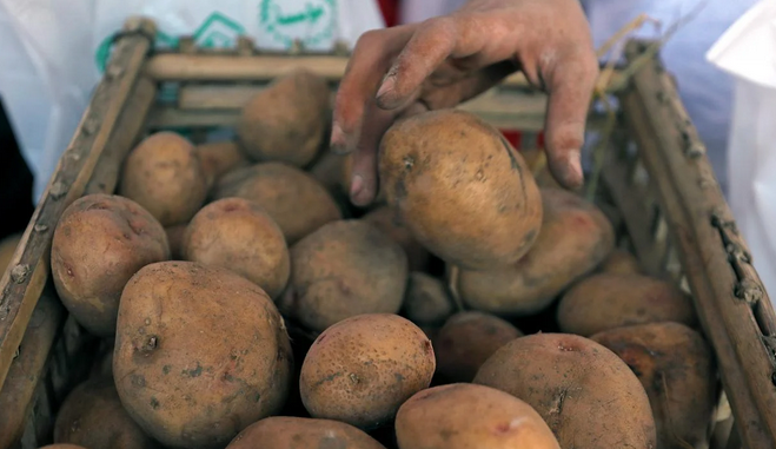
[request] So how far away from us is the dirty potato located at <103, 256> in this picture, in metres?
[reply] 0.661 m
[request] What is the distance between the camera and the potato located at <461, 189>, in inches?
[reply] 26.6 in
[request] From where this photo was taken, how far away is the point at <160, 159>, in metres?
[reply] 0.784 m
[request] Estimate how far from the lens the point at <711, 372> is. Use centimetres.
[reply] 69.7 cm
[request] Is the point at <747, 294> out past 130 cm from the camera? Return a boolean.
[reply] false
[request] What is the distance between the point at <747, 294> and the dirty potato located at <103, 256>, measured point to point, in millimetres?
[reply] 359 mm
